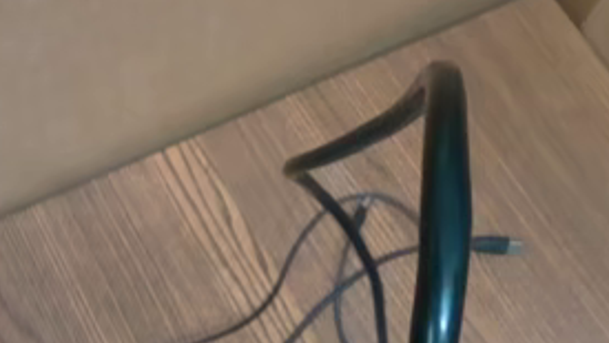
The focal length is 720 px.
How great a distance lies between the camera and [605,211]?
603 mm

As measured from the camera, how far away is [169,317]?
0.539 m

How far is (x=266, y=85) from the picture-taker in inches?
24.10

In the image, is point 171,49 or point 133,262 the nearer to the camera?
point 171,49

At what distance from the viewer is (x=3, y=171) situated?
529mm

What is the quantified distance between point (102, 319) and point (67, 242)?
65mm

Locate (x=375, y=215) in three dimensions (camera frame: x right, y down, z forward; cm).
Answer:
(5.9, 3.6, 58.4)

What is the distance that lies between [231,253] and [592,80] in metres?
0.378

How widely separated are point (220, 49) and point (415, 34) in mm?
214

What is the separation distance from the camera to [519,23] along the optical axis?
685 mm

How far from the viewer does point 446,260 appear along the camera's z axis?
84mm

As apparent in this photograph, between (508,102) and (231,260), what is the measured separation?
28.6 cm

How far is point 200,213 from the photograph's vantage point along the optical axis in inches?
22.64

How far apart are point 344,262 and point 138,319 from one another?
154 millimetres

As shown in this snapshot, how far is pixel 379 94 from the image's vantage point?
25.06 inches

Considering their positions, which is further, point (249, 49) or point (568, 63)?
point (568, 63)

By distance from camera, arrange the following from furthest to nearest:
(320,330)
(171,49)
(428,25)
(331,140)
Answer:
(428,25)
(331,140)
(320,330)
(171,49)

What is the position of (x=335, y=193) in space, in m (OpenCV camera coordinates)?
(0.027, 0.018, 0.590)

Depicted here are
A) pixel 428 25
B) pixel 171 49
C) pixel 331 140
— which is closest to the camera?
pixel 171 49

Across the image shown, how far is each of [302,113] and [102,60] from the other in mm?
190

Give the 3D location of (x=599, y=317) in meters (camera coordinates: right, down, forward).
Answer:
(0.242, 0.121, 0.560)

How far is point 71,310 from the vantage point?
53.7 cm
